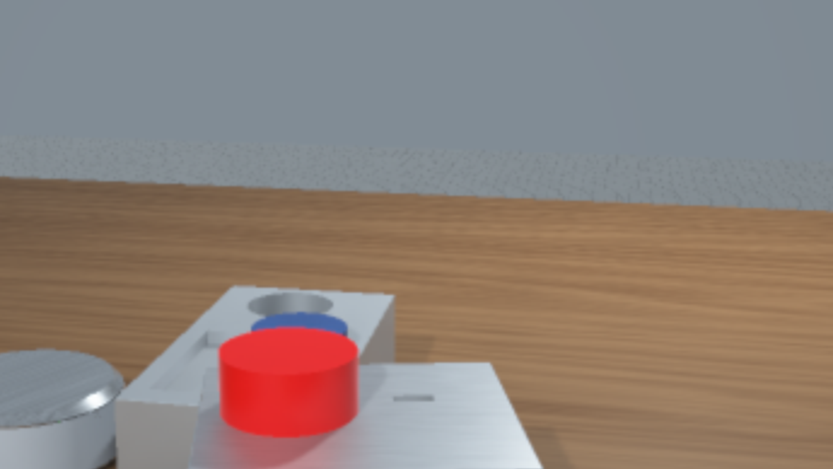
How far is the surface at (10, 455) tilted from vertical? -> 0°.
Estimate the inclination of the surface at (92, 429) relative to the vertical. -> 0°.
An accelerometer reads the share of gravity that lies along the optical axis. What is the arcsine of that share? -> 14°.
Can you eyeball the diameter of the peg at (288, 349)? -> 43 millimeters.
